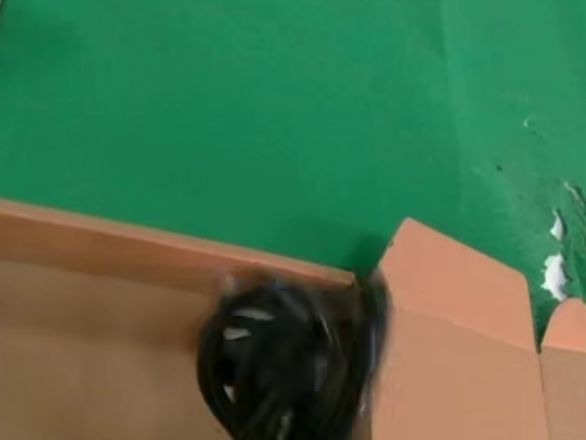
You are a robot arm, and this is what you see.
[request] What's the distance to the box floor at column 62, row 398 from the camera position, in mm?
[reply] roughly 262 mm
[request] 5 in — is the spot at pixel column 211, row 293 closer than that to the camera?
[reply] no
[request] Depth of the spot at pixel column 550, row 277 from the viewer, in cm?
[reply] roughly 43.7 cm
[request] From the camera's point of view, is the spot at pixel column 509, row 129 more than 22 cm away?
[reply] yes
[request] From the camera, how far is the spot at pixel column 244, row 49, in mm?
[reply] roughly 382 mm
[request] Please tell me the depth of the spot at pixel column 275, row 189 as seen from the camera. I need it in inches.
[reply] roughly 14.0 in
